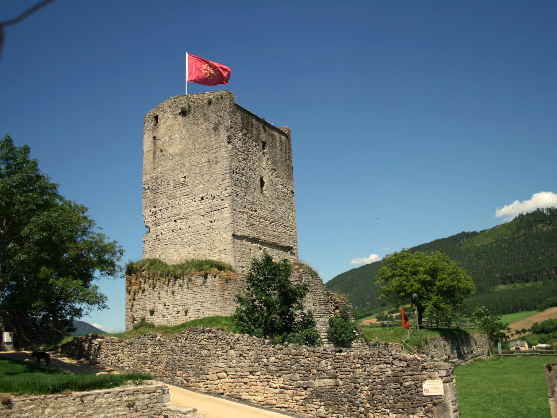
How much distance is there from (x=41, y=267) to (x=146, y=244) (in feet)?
16.2

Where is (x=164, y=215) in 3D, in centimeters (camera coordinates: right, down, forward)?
(-580, 33, 2211)

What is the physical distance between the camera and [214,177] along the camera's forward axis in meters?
20.7

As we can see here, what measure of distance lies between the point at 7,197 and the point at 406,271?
28.3 metres

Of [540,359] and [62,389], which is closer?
[62,389]

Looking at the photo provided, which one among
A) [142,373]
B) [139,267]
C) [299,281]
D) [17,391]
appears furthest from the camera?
[139,267]

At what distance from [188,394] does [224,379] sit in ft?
3.99

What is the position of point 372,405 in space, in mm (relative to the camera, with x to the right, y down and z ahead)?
(2552, 5333, 11692)

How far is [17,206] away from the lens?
16054 mm

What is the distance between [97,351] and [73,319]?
12176 millimetres

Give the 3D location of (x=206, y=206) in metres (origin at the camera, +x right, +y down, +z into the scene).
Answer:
(-3.40, -0.13, 20.63)

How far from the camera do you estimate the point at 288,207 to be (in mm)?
23775

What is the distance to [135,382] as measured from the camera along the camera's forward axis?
1193cm

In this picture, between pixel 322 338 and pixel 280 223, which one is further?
pixel 280 223

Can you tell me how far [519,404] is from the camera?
15669 millimetres

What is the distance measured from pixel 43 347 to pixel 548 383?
20.0 meters

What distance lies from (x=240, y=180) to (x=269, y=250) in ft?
12.7

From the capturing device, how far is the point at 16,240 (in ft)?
57.5

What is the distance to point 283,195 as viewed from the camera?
23639mm

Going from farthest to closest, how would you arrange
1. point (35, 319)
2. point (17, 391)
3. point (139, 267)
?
point (35, 319) → point (139, 267) → point (17, 391)

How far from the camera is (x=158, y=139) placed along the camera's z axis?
23.3 metres

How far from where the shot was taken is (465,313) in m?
63.5

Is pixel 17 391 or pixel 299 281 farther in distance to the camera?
pixel 299 281
